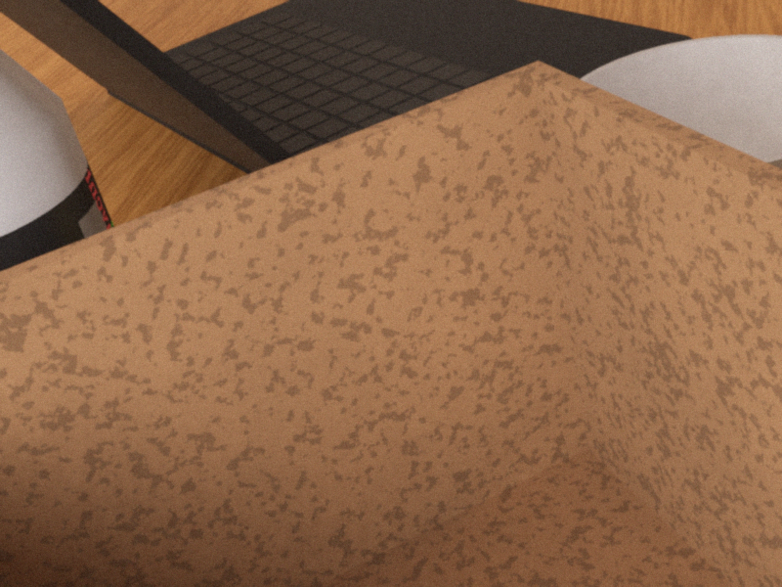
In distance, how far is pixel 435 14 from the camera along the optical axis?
2.082 ft

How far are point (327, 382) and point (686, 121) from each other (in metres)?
0.27

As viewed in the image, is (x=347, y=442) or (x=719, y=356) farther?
(x=347, y=442)

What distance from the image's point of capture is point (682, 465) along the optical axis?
0.832 feet

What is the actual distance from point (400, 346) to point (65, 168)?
101mm

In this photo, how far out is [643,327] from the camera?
0.799ft

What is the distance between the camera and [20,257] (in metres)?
0.27

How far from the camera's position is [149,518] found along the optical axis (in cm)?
25.2

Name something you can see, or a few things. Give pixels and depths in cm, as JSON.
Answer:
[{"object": "laptop", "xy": [321, 64], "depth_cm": 60.4}]

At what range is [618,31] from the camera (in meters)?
0.55

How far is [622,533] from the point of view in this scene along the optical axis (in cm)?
27.6

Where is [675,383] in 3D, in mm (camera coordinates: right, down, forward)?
(65, 21, 240)

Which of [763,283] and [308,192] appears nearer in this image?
[763,283]

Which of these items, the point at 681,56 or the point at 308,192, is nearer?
the point at 308,192

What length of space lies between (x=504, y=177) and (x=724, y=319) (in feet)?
0.22

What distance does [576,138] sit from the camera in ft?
0.78

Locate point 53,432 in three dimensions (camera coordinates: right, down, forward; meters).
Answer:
(-0.075, 0.031, 0.232)

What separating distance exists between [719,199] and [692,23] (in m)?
0.41
